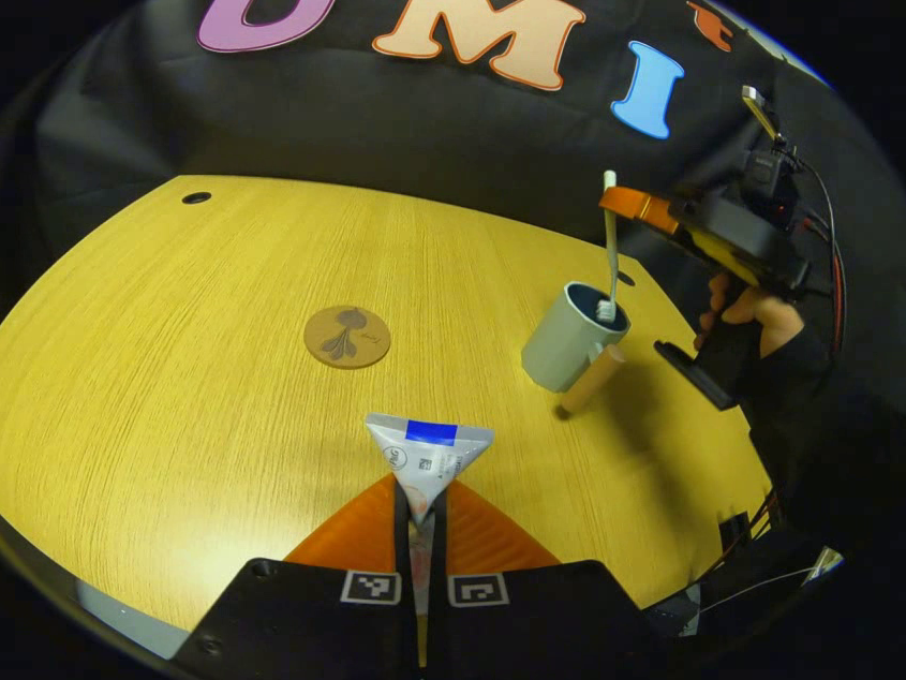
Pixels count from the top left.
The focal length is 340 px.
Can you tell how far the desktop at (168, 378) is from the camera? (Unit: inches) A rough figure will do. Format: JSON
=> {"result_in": 9}
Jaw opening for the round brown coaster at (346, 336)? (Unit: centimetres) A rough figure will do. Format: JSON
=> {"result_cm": 8}
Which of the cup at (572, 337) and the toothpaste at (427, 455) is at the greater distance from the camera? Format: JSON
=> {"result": "cup"}
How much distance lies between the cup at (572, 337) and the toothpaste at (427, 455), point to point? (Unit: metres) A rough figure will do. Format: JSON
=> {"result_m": 0.20}
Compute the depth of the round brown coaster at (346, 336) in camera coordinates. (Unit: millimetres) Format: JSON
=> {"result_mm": 302}
